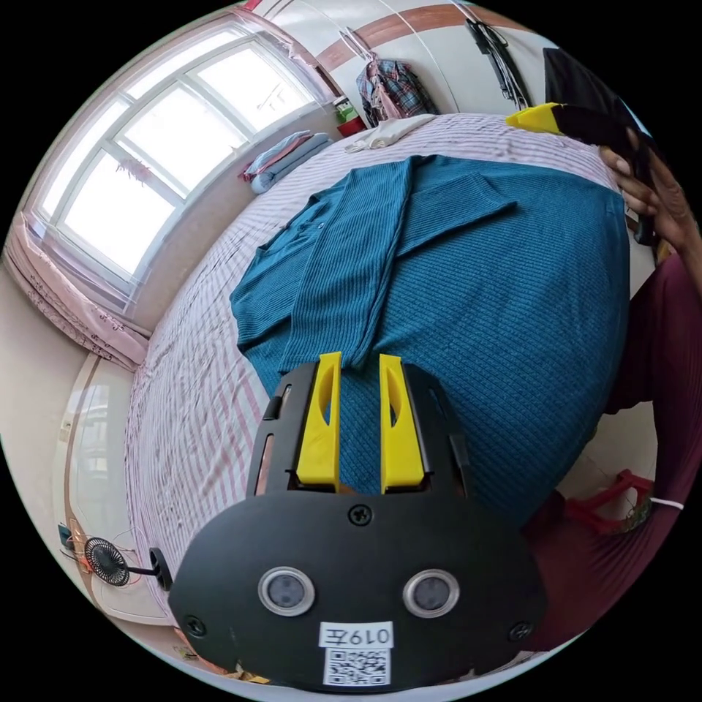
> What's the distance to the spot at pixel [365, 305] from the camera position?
29.1cm
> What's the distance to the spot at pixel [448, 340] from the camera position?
21.1cm
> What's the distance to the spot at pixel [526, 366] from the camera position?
15.6cm
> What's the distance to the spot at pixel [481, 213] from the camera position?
24.5cm
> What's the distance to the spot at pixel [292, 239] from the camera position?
54.5cm
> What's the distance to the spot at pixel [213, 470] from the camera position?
35.7cm
